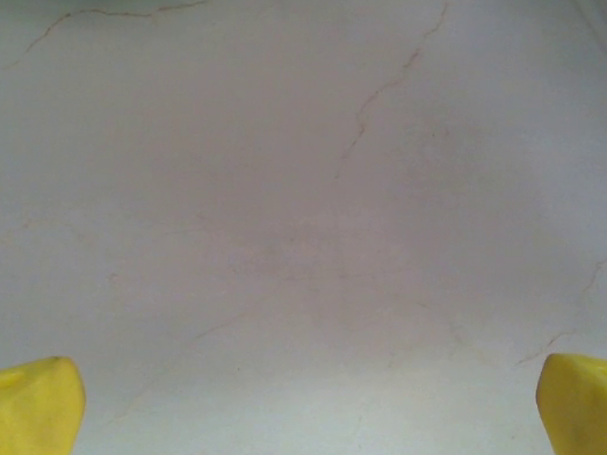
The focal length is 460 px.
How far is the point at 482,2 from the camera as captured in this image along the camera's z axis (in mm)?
288

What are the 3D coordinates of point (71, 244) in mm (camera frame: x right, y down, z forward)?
(-101, 7, 197)

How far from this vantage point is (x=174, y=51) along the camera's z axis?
226 millimetres

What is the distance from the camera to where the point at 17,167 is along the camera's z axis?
0.645ft

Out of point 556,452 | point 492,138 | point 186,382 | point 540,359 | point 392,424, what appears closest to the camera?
point 556,452

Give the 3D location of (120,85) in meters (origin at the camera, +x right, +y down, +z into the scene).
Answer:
(-0.088, -0.068, 0.215)

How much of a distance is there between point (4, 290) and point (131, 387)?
2.59 inches

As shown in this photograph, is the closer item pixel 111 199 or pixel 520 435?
pixel 111 199

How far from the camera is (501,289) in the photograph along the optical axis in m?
0.25

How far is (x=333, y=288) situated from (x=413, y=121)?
0.348 feet

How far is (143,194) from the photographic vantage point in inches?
8.22

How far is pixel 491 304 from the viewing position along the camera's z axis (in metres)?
0.25

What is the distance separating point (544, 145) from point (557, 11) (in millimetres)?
105

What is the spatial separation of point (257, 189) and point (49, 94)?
105 millimetres

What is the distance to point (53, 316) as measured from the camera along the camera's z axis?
0.623ft

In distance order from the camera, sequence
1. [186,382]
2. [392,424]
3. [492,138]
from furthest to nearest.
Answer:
[492,138] > [392,424] > [186,382]

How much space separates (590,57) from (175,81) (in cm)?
27.4

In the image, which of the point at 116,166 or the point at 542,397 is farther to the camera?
the point at 116,166

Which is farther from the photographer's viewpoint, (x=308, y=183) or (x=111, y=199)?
(x=308, y=183)

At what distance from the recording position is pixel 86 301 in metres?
0.19

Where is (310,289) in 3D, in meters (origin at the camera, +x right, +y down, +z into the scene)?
(0.003, 0.030, 0.221)

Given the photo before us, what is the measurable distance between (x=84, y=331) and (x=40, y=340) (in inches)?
0.66

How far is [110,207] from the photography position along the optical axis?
0.20 meters
